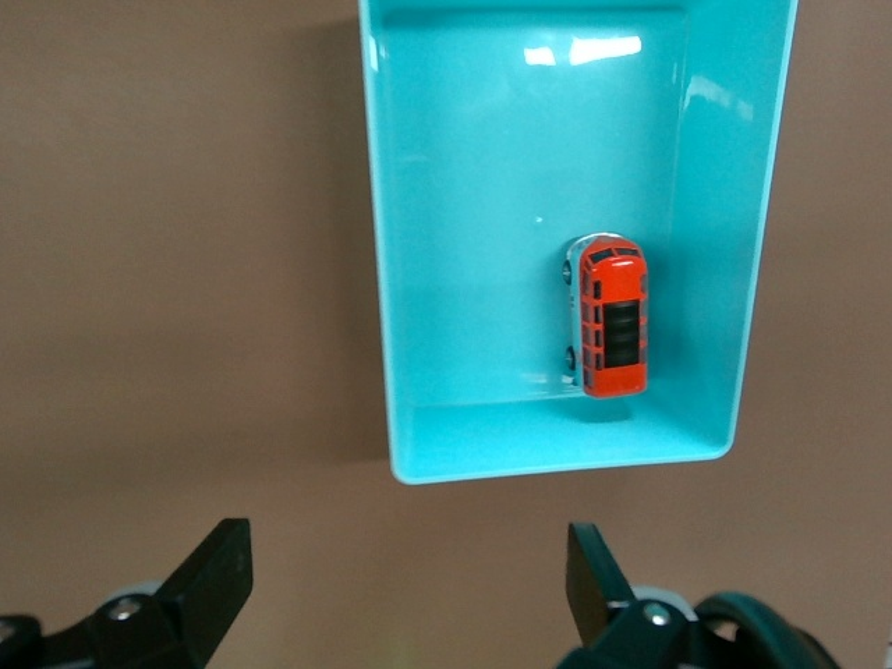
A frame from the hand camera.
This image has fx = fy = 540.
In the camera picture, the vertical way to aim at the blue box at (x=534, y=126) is up.
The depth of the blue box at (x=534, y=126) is 40 centimetres.
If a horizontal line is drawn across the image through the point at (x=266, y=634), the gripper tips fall above it.
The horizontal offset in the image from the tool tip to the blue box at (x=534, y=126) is 8 centimetres right.
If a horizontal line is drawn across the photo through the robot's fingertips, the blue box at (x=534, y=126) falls above it.
